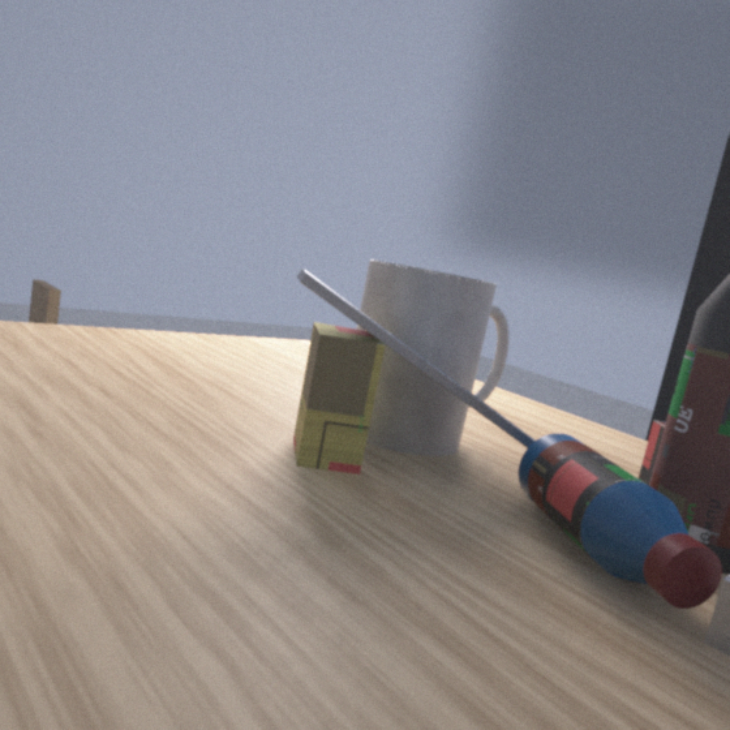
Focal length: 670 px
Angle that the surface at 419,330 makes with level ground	90 degrees
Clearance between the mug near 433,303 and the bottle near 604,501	0.08 meters
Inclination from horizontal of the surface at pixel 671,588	90 degrees
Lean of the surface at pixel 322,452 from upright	0 degrees
